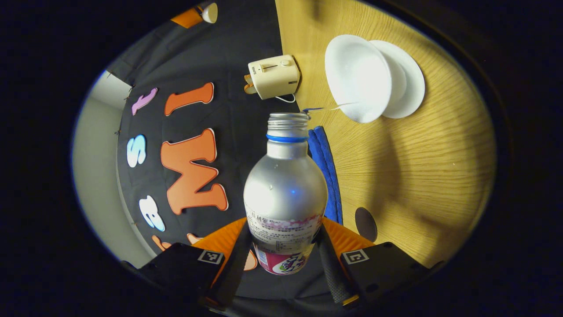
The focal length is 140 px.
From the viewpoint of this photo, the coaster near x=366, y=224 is 21.1 cm away.
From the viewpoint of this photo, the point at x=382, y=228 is 15.8 cm away.
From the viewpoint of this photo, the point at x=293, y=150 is 8.5 cm away.
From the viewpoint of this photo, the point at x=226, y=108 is 56.9 cm away.
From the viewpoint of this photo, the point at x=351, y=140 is 22.5 cm away.
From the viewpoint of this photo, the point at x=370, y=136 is 16.5 cm away.
